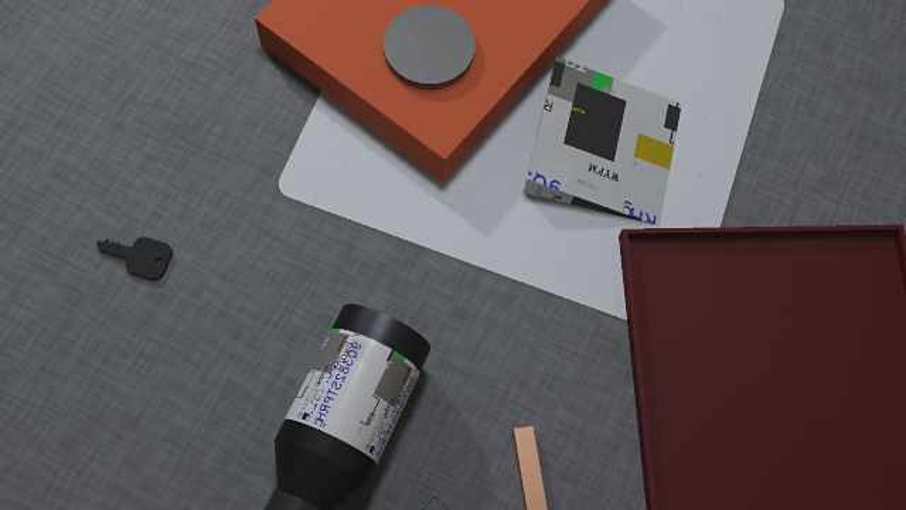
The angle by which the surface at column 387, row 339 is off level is 14 deg.
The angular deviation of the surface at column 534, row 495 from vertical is 90 deg.
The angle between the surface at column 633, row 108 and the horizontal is 13 deg.
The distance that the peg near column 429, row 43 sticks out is 0.7 centimeters.
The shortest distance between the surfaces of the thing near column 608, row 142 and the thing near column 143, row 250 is 20.8 centimeters.
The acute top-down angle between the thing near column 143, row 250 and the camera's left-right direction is 17 deg.
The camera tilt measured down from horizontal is 69 deg.
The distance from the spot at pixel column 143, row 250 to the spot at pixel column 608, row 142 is 28.0 centimeters.
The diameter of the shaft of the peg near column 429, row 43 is 5.4 centimeters.
